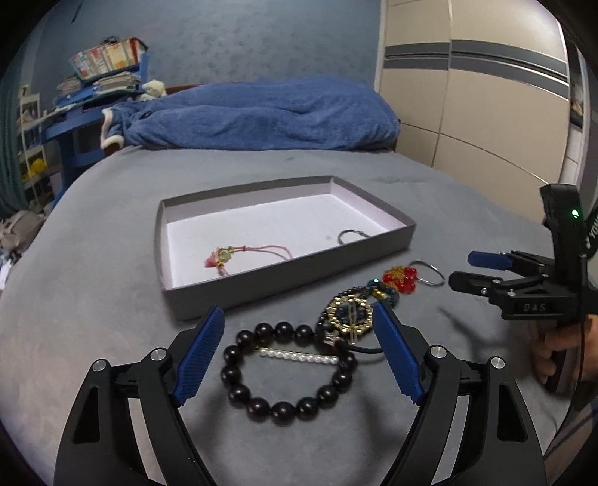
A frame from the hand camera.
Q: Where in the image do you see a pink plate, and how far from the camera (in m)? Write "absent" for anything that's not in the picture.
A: absent
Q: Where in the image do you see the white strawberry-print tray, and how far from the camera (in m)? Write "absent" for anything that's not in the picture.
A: absent
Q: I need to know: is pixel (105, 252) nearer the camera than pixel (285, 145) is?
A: yes
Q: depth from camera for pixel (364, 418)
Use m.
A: roughly 0.111 meters
